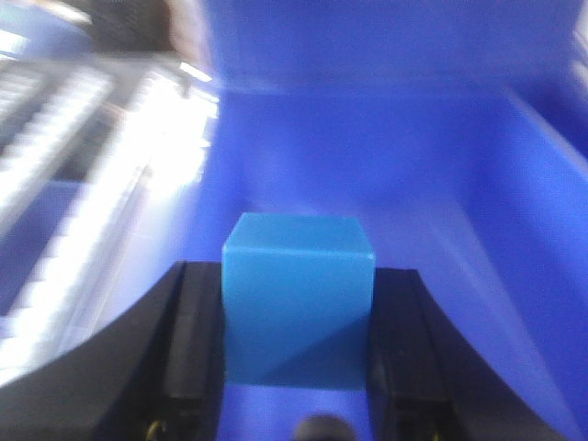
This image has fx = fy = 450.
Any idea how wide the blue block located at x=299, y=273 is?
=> 3.3 centimetres
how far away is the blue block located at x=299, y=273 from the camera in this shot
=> 10.1 centimetres
